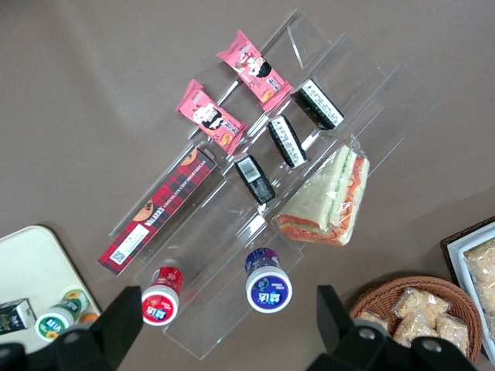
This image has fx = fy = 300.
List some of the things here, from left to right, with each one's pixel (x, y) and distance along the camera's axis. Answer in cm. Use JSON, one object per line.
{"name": "white tray", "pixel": [35, 267], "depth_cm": 56.5}
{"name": "bottle with green cap", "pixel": [63, 315], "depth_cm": 50.1}
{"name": "bottle with red cap", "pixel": [160, 301], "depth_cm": 41.8}
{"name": "red plaid box", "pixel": [182, 181], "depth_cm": 44.6}
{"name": "clear acrylic shelf", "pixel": [210, 238], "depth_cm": 57.4}
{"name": "pink snack packet", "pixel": [227, 131], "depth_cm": 48.1}
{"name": "pink snack packet", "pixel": [242, 56], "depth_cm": 45.9}
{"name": "small black box", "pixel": [253, 175], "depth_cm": 41.8}
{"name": "bottle with blue cap", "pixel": [268, 287], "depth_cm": 35.6}
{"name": "small black box", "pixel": [308, 96], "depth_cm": 40.3}
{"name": "wrapped sandwich", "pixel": [325, 209], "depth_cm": 32.9}
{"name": "wrapped beige snack", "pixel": [365, 315], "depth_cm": 59.0}
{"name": "brown wicker basket", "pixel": [380, 299], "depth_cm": 60.9}
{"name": "wrapped beige snack", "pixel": [412, 300], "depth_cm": 58.3}
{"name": "wrapped beige snack", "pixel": [449, 328], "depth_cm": 58.1}
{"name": "white tray", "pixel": [455, 250], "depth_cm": 57.5}

